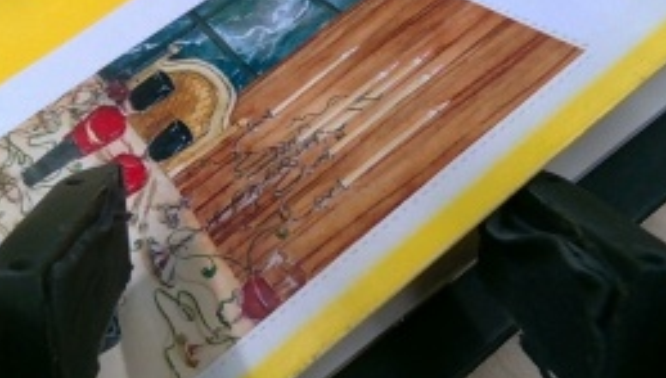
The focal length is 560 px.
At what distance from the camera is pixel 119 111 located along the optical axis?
0.132 m

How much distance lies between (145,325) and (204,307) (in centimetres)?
2.0

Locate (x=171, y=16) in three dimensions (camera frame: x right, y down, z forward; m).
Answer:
(-0.047, -0.050, 0.154)

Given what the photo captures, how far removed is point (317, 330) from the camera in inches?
4.18

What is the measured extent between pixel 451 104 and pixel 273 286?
0.048 m

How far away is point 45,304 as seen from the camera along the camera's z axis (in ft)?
0.204

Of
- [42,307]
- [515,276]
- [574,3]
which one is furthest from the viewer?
[574,3]

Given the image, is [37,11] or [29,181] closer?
[29,181]

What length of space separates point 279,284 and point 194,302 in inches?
0.69

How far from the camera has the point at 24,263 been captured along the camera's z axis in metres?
0.064

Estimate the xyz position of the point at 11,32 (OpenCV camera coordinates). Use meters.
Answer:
(-0.099, -0.048, 0.158)

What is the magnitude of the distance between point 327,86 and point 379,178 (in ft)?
0.102

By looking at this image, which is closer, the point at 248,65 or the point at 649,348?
the point at 649,348

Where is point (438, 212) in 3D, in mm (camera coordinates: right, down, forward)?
(16, 4, 93)

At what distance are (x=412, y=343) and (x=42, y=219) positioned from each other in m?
0.101

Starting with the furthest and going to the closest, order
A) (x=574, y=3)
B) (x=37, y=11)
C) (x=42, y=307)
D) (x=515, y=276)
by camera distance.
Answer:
(x=37, y=11) → (x=574, y=3) → (x=515, y=276) → (x=42, y=307)

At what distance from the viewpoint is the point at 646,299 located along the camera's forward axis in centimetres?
7.1

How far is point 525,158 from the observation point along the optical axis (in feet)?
0.313

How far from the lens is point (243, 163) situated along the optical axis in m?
0.127

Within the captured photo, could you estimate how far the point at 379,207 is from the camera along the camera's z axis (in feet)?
0.323

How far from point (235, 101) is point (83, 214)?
0.182ft

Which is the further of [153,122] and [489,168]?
[153,122]

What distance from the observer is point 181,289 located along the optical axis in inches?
3.82
